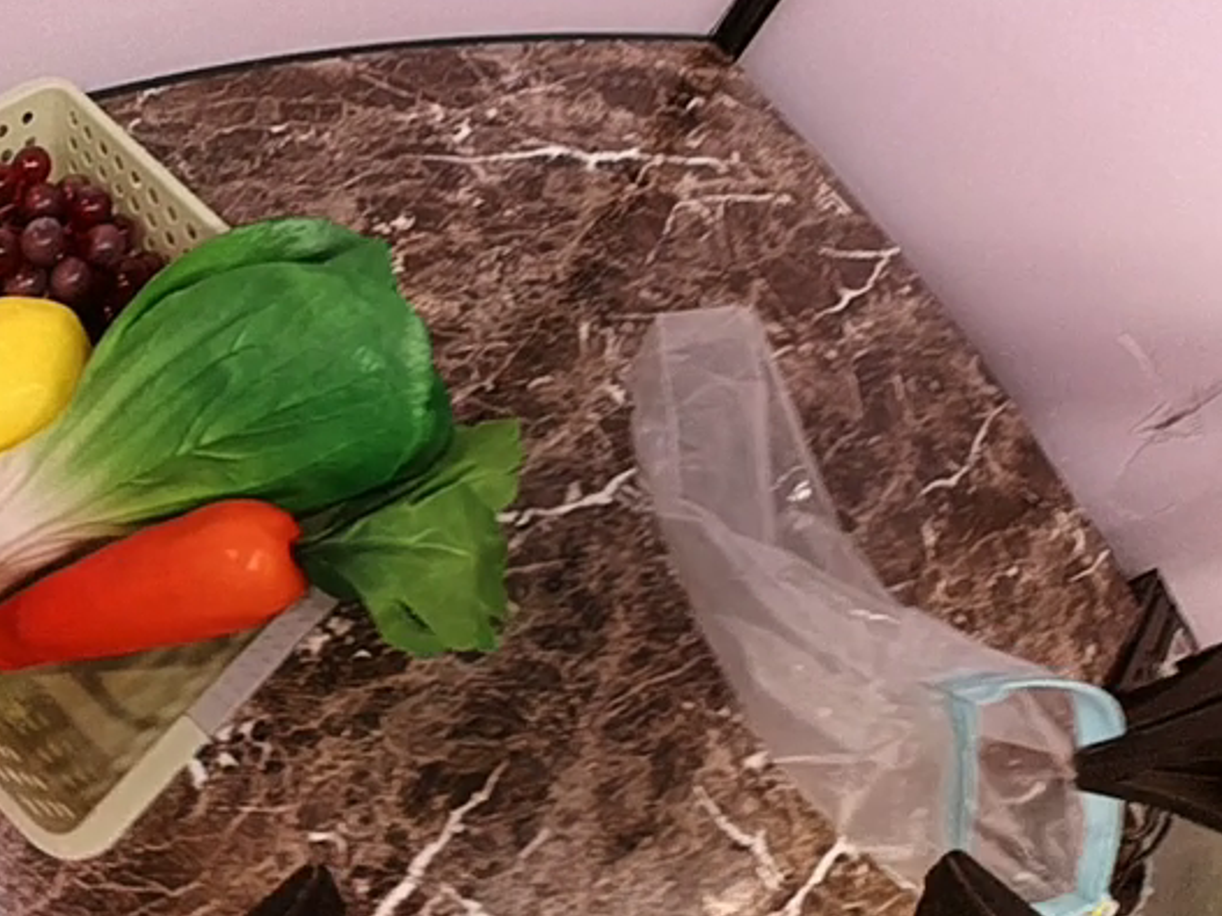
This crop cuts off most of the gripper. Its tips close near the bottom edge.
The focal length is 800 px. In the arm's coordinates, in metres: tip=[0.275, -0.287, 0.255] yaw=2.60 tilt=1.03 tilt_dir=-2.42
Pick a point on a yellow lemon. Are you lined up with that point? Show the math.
Yellow lemon: pixel (12, 355)
Spot straight below the gripper: (361, 901)
Offset right in the image ≈ -0.175 m
Offset up in the image ≈ 0.164 m
Image right, in the arm's axes = (cos(yaw), sin(yaw)) = (cos(2.60), sin(2.60)) = (-0.857, 0.516)
Image up, in the arm's axes = (-sin(yaw), cos(yaw)) = (-0.516, -0.857)
Move = offset right × image right + offset up × image up = -0.175 × (-0.857, 0.516) + 0.164 × (-0.516, -0.857) = (0.065, -0.231) m
Goal = tip + move = (0.275, -0.287) + (0.065, -0.231) = (0.340, -0.518) m
Length of the move = √(0.065² + (-0.231)²) = 0.240 m
Lined up (within 0.02 m)? 0.240 ≥ 0.02, so no
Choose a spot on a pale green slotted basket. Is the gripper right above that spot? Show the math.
Pale green slotted basket: pixel (105, 738)
Spot straight below the gripper: (361, 901)
Offset right in the image ≈ -0.112 m
Offset up in the image ≈ 0.048 m
Image right, in the arm's axes = (cos(yaw), sin(yaw)) = (cos(2.60), sin(2.60)) = (-0.857, 0.516)
Image up, in the arm's axes = (-sin(yaw), cos(yaw)) = (-0.516, -0.857)
Move = offset right × image right + offset up × image up = -0.112 × (-0.857, 0.516) + 0.048 × (-0.516, -0.857) = (0.071, -0.099) m
Goal = tip + move = (0.275, -0.287) + (0.071, -0.099) = (0.346, -0.386) m
Length of the move = √(0.071² + (-0.099)²) = 0.122 m
Lined up (within 0.02 m)? 0.122 ≥ 0.02, so no
